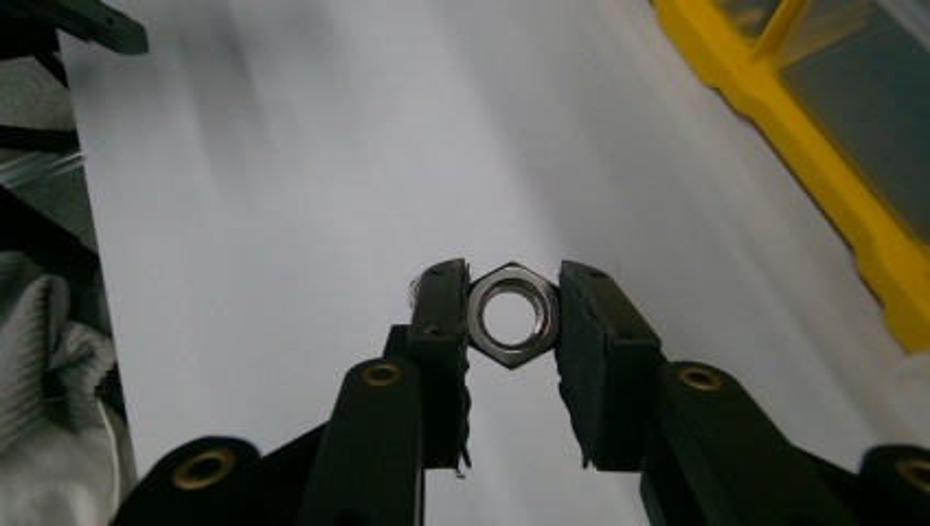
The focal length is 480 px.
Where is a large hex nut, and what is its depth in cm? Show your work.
Location: (512, 279)
Opposite edges: (513, 264), (513, 367)
Size in the image = 367 - 264 = 103 px
Actual size ≈ 2.2 cm
Distance = focal length * actual size / size in the image = 480 * 2.2 / 103 = 10.3 cm
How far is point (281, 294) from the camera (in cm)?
25.3
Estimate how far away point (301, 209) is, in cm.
26.9
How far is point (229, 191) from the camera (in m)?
0.280
